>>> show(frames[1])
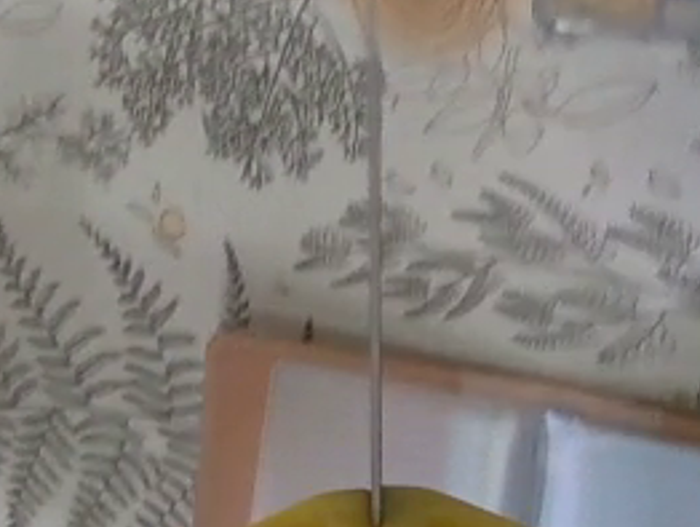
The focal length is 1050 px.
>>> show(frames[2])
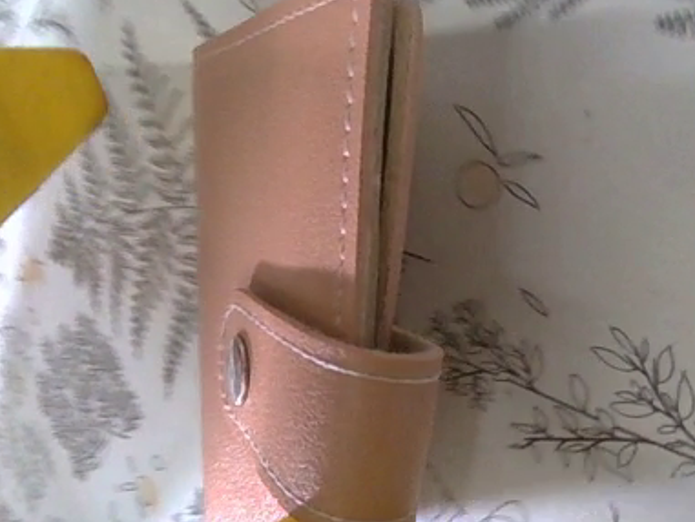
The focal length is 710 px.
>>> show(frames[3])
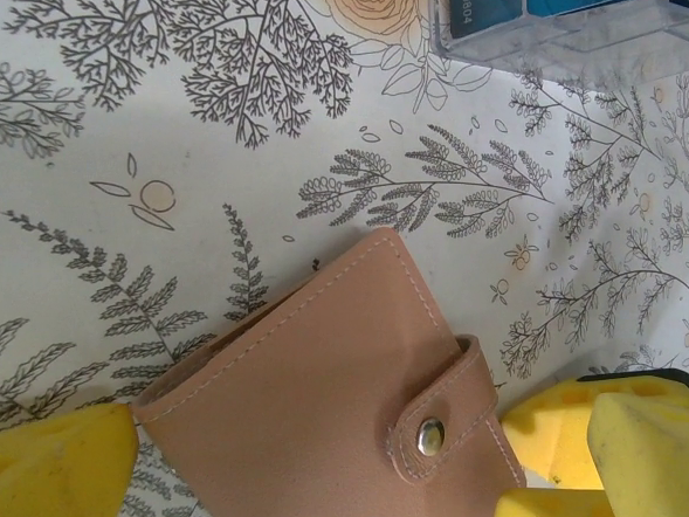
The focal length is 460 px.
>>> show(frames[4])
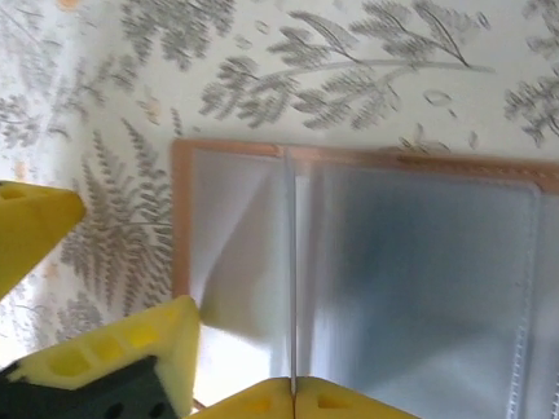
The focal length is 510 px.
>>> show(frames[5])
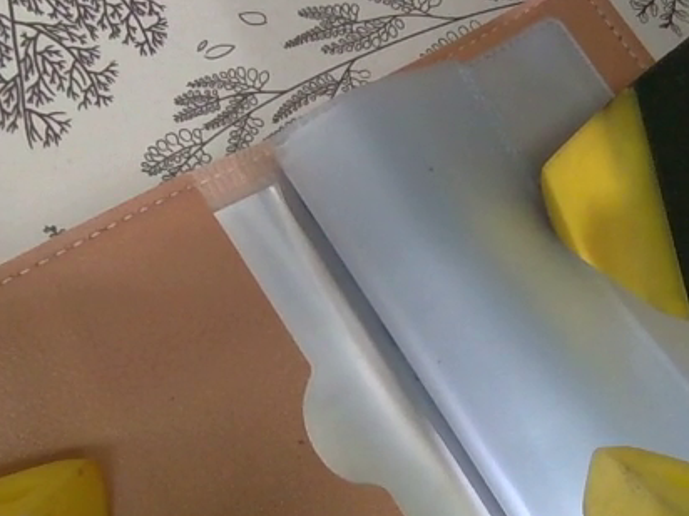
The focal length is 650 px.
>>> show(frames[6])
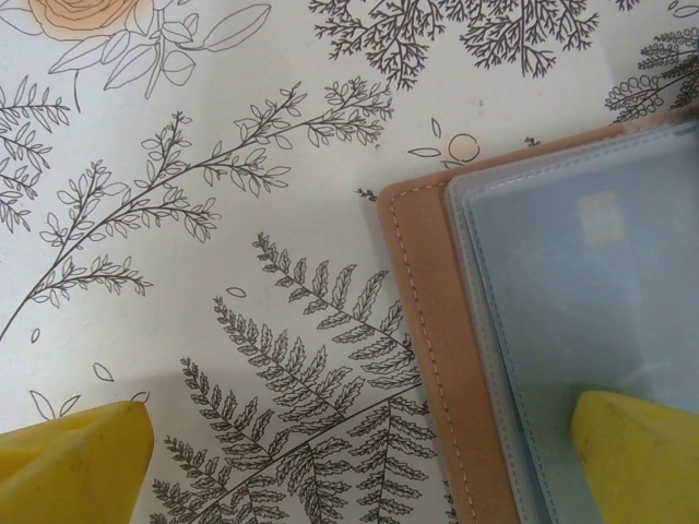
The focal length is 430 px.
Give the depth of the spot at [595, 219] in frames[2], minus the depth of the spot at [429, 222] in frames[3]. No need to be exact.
-43 millimeters
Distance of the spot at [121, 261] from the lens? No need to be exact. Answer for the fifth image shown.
112 millimeters
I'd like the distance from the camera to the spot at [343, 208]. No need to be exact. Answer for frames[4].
148 millimeters
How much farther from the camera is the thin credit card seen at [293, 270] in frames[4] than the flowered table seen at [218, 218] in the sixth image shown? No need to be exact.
52 millimeters
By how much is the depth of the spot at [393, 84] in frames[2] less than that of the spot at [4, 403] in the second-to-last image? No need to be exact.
21 millimeters
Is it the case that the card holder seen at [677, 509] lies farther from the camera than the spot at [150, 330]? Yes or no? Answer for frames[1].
No
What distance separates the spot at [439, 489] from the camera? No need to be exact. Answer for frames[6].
103 millimeters
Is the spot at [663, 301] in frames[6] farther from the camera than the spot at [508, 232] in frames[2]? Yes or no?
No
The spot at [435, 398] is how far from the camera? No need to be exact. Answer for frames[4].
129 millimeters
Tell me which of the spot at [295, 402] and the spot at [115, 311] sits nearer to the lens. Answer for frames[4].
The spot at [295, 402]
